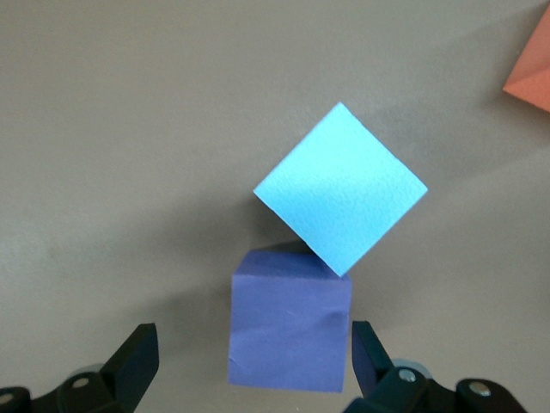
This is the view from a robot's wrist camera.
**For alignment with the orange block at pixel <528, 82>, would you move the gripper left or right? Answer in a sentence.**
To line up with the orange block at pixel <528, 82>, the gripper must shift right.

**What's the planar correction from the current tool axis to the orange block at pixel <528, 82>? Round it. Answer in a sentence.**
Aligning the claw with the orange block at pixel <528, 82> in gripper coordinates takes 6 in to the right and 5 in up.

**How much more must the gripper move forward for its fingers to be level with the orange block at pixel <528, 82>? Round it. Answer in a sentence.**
The forward distance from the fingertips along the gripper's axis to the orange block at pixel <528, 82> is 1 in.

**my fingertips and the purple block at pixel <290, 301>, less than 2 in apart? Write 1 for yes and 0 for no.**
1

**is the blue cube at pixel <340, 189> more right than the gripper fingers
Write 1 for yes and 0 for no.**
1

